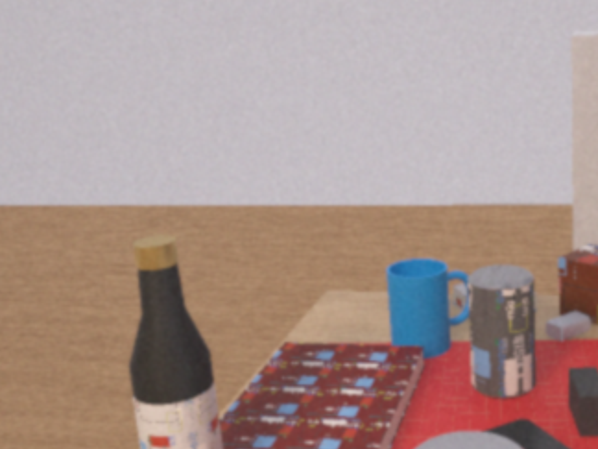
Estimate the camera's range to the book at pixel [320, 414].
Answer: 77.8 centimeters.
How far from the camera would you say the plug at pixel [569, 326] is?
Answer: 92.2 centimeters.
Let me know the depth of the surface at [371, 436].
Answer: 72.7 centimeters.
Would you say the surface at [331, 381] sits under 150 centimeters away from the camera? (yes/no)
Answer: Yes.
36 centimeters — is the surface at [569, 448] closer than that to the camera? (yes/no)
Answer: No.
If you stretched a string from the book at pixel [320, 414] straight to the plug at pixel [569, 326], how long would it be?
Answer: 32.9 centimeters.
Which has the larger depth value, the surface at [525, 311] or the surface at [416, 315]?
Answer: The surface at [416, 315].
